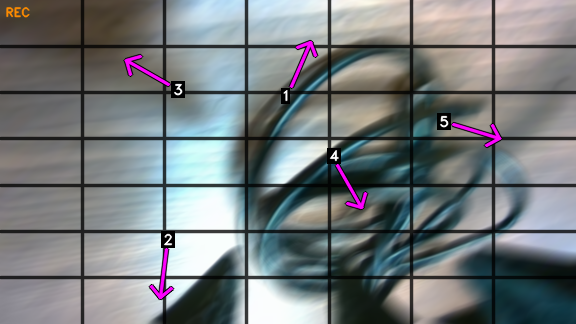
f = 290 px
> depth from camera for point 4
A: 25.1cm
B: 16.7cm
B
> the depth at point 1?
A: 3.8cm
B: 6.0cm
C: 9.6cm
C
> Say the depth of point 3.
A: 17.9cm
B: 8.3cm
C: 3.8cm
B
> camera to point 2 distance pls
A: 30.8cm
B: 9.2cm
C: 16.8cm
C
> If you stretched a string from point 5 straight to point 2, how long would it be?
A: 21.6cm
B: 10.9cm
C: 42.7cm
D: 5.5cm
A
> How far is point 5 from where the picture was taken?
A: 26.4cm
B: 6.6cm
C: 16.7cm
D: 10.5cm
C
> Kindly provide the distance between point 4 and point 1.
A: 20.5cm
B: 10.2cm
B
